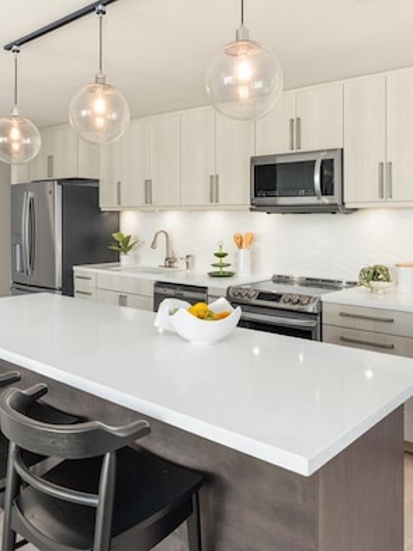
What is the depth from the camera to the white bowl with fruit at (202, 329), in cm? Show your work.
Edges: (153, 323), (239, 321)
Actual size parallel to the image plane: about 34.4 cm
Size in pixels = sqrt((239 - 153)^2 + (323 - 321)^2) = 86 px
Focal length: about 520 px
Depth = focal length * actual size / size in pixels = 520 * 34.4 / 86 = 208.0 cm
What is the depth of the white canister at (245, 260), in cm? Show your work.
Edges: (244, 248), (244, 276)
Actual size parallel to the image plane: about 24.3 cm
Size in pixels = 276 - 248 = 28 px
Depth = focal length * actual size / size in pixels = 520 * 24.3 / 28 = 451.3 cm
